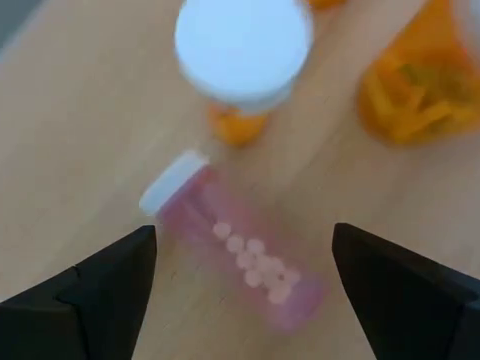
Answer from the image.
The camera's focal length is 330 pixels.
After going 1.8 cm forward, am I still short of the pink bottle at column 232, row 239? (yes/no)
No
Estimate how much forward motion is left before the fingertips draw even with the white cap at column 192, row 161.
In the gripper's forward direction, the gap from the tips to the white cap at column 192, row 161 measures 0.020 m.
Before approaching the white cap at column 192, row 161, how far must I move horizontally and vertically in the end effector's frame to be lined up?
The in-plane displacement from the gripper axis to the white cap at column 192, row 161 amounts to 0.018 m left and 0.022 m up.
